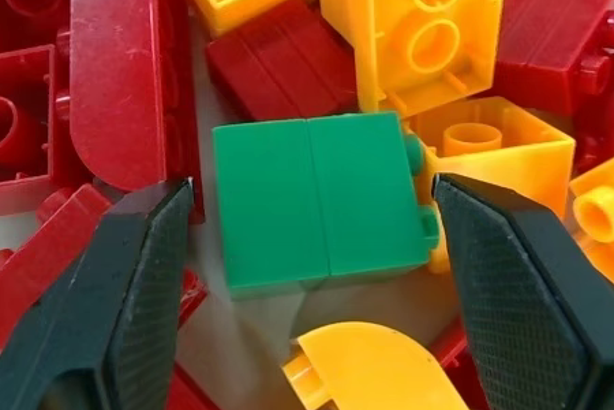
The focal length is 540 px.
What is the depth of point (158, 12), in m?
0.11
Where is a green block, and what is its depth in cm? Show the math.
Pixel: (268, 197)
Edge pixels: (256, 123), (279, 285)
Size in pixels = sqrt((279 - 256)**2 + (285 - 123)**2) = 164 px
Physical size ~ 3.2 cm
Distance from the camera = focal length * physical size / size in pixels = 540 * 3.2 / 164 = 10.5 cm
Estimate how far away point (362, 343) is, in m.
0.10
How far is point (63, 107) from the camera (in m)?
0.11
